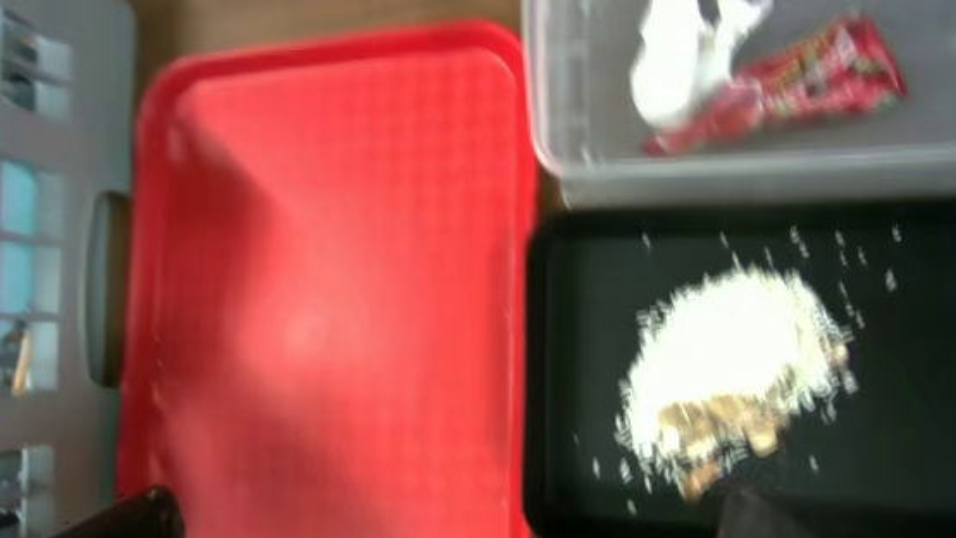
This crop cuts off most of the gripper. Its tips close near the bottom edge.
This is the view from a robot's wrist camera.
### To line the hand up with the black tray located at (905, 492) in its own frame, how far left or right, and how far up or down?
right 0.237 metres; down 0.135 metres

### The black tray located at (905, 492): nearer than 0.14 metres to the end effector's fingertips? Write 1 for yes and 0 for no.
0

